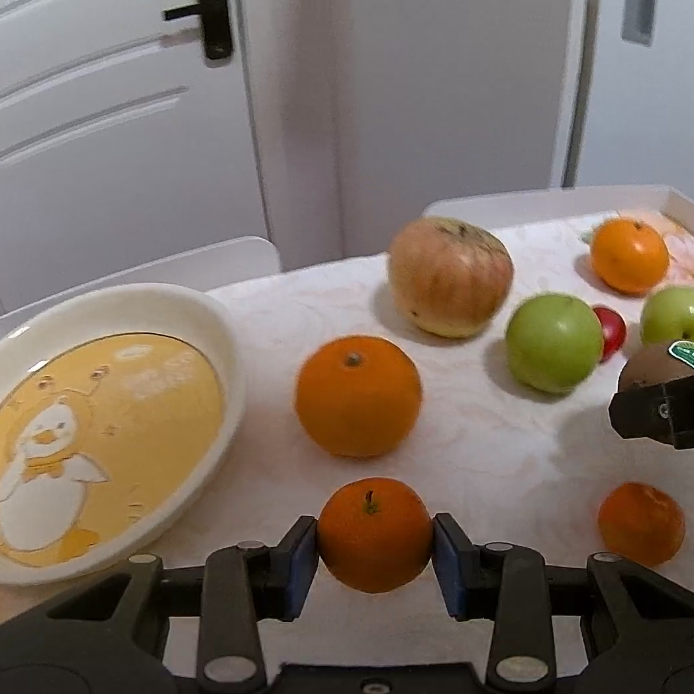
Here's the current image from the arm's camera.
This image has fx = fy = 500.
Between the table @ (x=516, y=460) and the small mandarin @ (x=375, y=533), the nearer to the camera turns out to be the small mandarin.
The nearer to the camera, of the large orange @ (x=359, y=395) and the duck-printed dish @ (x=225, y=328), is the large orange.
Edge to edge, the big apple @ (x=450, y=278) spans 2.7 in.
